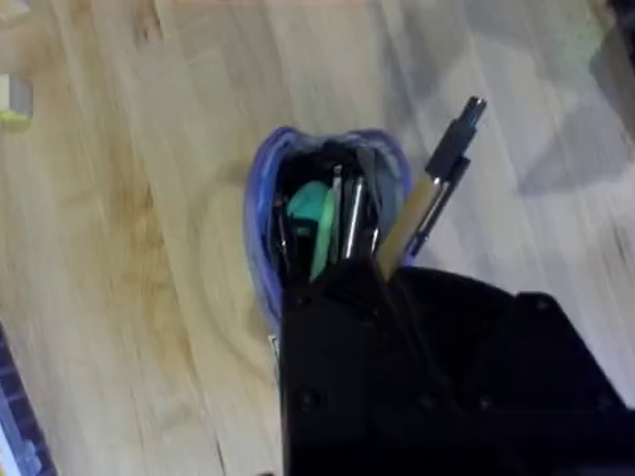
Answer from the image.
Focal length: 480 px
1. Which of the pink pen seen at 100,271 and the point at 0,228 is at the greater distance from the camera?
I can't answer that: there isn't a pink pen in the photo.
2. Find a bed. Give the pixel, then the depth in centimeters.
The camera can't see the bed from here.
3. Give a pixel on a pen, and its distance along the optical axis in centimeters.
435,179, 18.6 centimetres
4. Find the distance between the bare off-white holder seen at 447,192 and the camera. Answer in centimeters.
I don't see any bare off-white holder in this image.
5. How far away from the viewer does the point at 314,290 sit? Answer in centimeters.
approximately 16.1 centimetres
